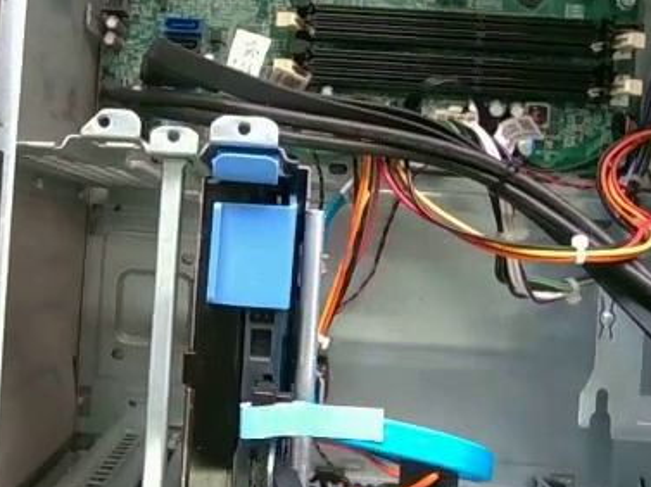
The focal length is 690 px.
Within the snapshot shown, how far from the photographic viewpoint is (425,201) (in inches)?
10.01

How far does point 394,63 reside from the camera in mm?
312

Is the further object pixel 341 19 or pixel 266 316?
pixel 341 19

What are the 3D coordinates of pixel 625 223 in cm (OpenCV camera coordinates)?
(11.4, -0.8, 27.3)

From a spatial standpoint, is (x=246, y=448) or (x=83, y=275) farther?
(x=83, y=275)

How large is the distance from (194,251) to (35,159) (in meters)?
0.074

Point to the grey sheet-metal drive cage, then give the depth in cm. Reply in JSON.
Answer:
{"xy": [173, 332], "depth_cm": 17.6}

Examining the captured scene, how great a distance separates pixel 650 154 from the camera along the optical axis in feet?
1.027

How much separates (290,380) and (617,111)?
22.2 centimetres

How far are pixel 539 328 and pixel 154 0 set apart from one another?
24.0cm

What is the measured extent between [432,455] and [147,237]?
19.6 centimetres

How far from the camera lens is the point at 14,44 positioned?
0.159 meters

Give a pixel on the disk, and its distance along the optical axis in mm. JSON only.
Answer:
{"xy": [254, 249], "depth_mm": 172}

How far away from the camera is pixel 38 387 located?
0.249 m

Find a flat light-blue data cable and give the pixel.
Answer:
(389, 436)

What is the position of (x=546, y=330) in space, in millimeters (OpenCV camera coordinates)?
(105, 42, 341)

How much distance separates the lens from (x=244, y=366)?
0.177m

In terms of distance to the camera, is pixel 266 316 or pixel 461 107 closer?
pixel 266 316

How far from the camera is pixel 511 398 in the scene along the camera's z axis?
340 millimetres

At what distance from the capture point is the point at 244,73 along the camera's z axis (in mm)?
241
